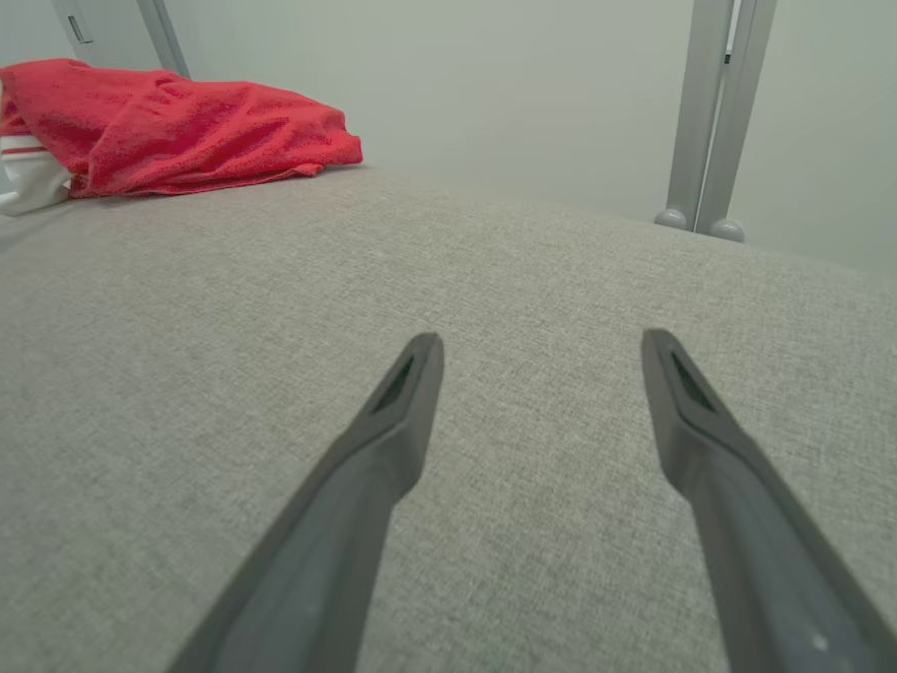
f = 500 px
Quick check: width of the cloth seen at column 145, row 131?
Just about 0.091 metres.
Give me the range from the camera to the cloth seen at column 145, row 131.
Roughly 0.341 metres.
